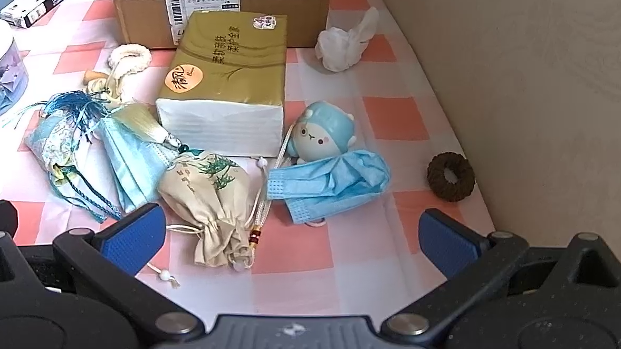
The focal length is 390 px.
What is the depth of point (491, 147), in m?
0.305
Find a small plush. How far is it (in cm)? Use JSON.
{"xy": [326, 128], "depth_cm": 29.5}
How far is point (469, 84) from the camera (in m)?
0.340
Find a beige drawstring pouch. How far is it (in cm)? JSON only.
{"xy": [209, 195], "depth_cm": 25.3}
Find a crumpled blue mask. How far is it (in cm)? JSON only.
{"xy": [334, 181], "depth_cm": 26.7}
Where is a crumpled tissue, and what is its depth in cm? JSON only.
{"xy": [343, 42], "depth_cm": 37.9}
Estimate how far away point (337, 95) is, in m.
0.382
